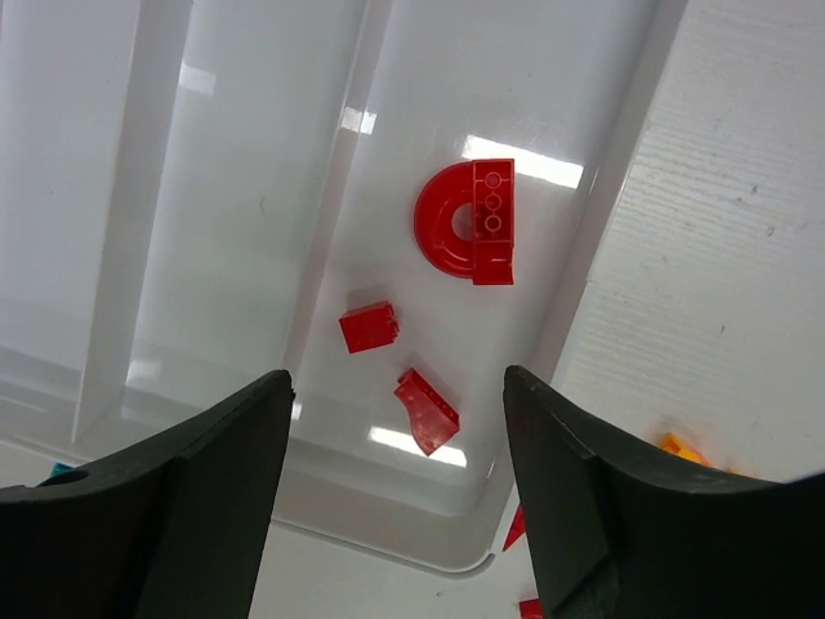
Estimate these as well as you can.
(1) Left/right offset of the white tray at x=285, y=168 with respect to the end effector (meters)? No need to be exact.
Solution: It comes to 0.05 m to the left.
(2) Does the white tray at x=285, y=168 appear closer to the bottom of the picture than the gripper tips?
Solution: No.
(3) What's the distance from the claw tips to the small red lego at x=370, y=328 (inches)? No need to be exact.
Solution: About 3 in from the small red lego at x=370, y=328.
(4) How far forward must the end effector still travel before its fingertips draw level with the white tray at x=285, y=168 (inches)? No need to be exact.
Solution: Approx. 4 in.
